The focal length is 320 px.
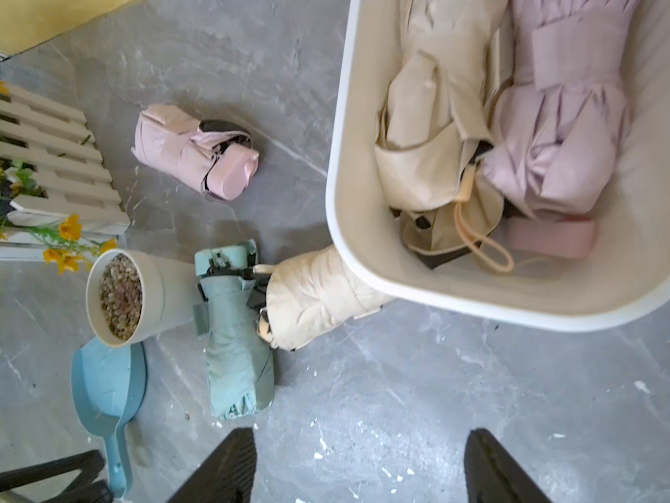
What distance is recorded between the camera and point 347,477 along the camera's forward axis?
31.3cm

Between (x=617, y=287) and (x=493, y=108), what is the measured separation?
0.125 meters

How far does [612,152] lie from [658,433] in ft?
0.628

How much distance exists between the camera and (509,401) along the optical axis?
0.255 m

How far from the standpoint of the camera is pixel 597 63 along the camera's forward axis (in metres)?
0.176

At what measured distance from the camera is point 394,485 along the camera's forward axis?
29.3 centimetres

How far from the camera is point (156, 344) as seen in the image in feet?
1.435

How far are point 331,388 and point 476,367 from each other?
0.142 m

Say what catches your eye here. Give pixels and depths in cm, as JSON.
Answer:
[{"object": "storage box", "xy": [505, 316], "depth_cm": 13.9}]

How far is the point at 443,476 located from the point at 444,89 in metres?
0.289

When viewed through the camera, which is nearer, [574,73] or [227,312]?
[574,73]

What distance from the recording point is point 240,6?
0.400m

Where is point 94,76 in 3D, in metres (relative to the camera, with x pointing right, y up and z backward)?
(-0.357, 0.242, -0.513)

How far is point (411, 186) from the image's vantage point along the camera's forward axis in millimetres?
191

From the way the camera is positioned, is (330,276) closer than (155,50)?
Yes

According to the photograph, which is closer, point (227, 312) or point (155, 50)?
point (227, 312)

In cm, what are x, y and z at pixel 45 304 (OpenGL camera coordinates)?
(-46.8, -8.1, -55.1)

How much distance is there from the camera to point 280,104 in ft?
1.210
